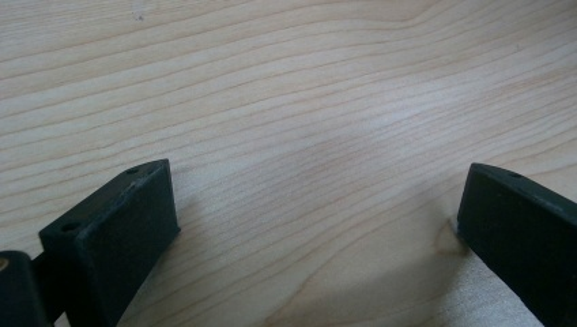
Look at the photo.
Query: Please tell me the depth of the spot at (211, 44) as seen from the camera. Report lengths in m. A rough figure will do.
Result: Close to 0.13 m.
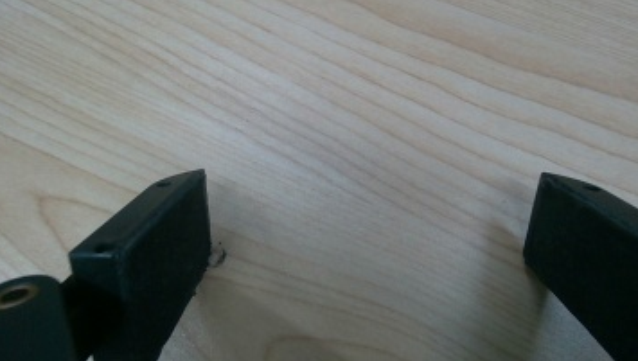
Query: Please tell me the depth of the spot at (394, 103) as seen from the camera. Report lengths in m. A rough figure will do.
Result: Close to 0.12 m.
